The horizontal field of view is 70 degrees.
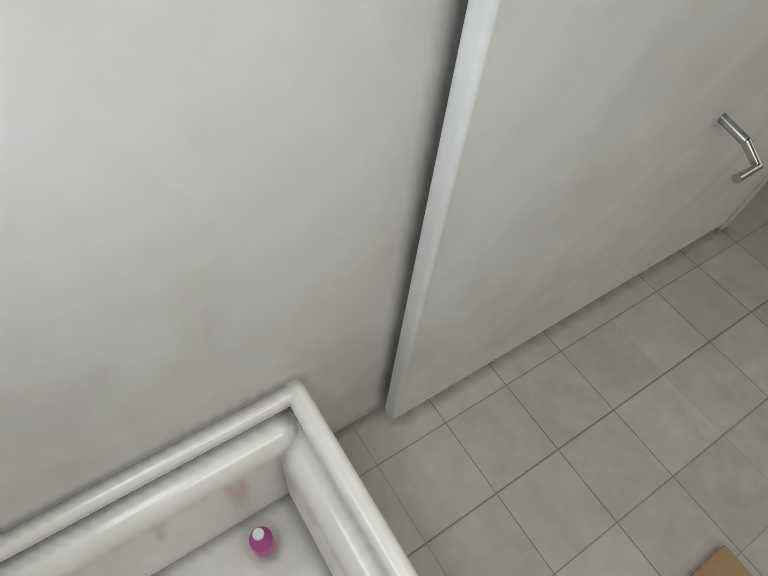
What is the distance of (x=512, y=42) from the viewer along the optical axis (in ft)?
2.728

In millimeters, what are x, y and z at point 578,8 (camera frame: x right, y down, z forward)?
(304, -437, 860)

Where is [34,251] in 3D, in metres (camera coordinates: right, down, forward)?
(-0.468, -0.049, 0.735)

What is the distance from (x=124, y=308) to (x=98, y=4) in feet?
1.627

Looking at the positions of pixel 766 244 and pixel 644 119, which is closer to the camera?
pixel 644 119

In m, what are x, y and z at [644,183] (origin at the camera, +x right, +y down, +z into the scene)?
(0.772, -0.310, 1.628)

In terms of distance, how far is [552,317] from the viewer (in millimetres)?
2183

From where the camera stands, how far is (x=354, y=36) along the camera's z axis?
768 millimetres

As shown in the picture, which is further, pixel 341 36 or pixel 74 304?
pixel 74 304

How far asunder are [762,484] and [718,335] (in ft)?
2.083

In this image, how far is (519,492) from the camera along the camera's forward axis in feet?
6.324

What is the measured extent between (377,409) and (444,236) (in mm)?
1069

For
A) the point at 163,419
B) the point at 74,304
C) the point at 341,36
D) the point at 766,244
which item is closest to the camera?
the point at 341,36

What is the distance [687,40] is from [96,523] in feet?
5.520

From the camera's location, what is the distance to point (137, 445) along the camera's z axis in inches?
49.94

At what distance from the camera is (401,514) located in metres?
1.854

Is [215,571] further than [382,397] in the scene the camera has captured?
No

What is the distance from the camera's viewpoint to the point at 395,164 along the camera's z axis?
3.392 ft

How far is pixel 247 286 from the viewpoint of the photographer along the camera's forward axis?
1.056 metres

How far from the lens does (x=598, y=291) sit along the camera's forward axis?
229.2 centimetres

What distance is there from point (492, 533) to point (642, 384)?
88.6 centimetres

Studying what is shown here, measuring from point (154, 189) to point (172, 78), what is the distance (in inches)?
6.66

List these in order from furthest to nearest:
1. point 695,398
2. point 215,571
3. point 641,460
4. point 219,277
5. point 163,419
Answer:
point 695,398 > point 641,460 > point 215,571 > point 163,419 > point 219,277
